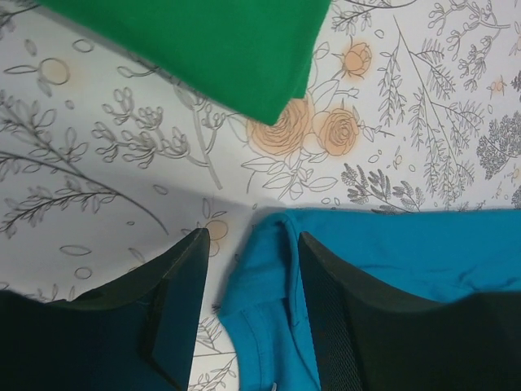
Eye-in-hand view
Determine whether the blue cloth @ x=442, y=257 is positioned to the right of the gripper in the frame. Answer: Yes
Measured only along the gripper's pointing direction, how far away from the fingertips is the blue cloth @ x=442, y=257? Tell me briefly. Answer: Approximately 1.7 inches.
